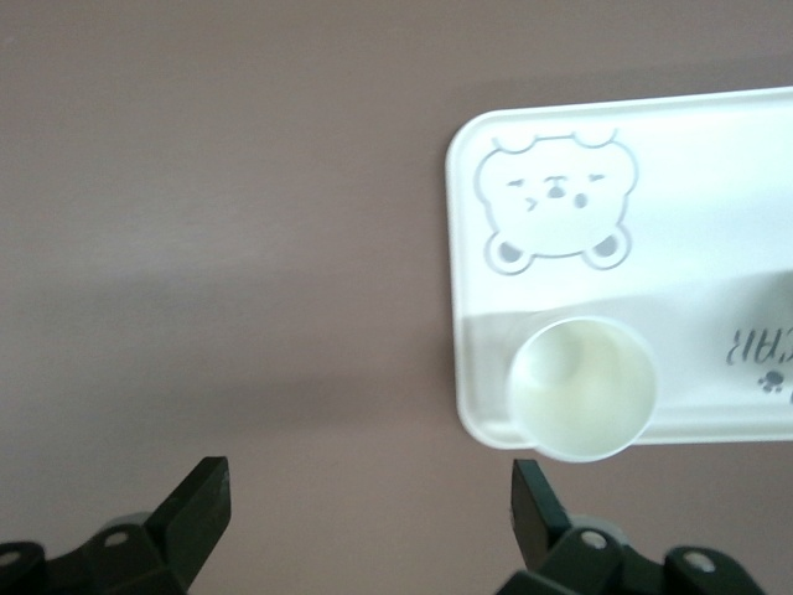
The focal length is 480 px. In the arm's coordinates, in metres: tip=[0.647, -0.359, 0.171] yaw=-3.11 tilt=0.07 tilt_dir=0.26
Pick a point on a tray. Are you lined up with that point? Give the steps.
Tray: pixel (642, 213)
Spot straight below the gripper: (404, 365)
Offset right in the picture ~ 0.157 m
Offset up in the picture ~ 0.100 m
Picture right, in the arm's axes = (cos(yaw), sin(yaw)) = (cos(-3.11), sin(-3.11)) = (-1.000, -0.032)
Picture up, in the arm's axes = (-sin(yaw), cos(yaw)) = (0.032, -1.000)
Move = offset right * picture right + offset up * picture up = 0.157 * (-1.000, -0.032) + 0.100 * (0.032, -1.000) = (-0.154, -0.105) m
Target = tip + move = (0.647, -0.359) + (-0.154, -0.105) = (0.493, -0.464) m
Length of the move = sqrt((-0.154)**2 + (-0.105)**2) = 0.186 m
Lined up (within 0.02 m)? 0.186 >= 0.02, so no
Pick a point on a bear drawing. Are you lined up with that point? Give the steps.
Bear drawing: pixel (554, 192)
Spot straight below the gripper: (404, 365)
Offset right in the picture ~ 0.101 m
Offset up in the picture ~ 0.115 m
Picture right, in the arm's axes = (cos(yaw), sin(yaw)) = (cos(-3.11), sin(-3.11)) = (-1.000, -0.032)
Picture up, in the arm's axes = (-sin(yaw), cos(yaw)) = (0.032, -1.000)
Move = offset right * picture right + offset up * picture up = 0.101 * (-1.000, -0.032) + 0.115 * (0.032, -1.000) = (-0.097, -0.118) m
Target = tip + move = (0.647, -0.359) + (-0.097, -0.118) = (0.550, -0.477) m
Length of the move = sqrt((-0.097)**2 + (-0.118)**2) = 0.153 m
Lined up (within 0.02 m)? 0.153 >= 0.02, so no
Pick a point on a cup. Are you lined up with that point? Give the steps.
Cup: pixel (582, 381)
Spot straight below the gripper: (404, 365)
Offset right in the picture ~ 0.122 m
Offset up in the picture ~ -0.011 m
Picture right, in the arm's axes = (cos(yaw), sin(yaw)) = (cos(-3.11), sin(-3.11)) = (-1.000, -0.032)
Picture up, in the arm's axes = (-sin(yaw), cos(yaw)) = (0.032, -1.000)
Move = offset right * picture right + offset up * picture up = 0.122 * (-1.000, -0.032) + (-0.011) * (0.032, -1.000) = (-0.122, 0.007) m
Target = tip + move = (0.647, -0.359) + (-0.122, 0.007) = (0.525, -0.352) m
Length of the move = sqrt((-0.122)**2 + 0.007**2) = 0.122 m
Lined up (within 0.02 m)? 0.122 >= 0.02, so no
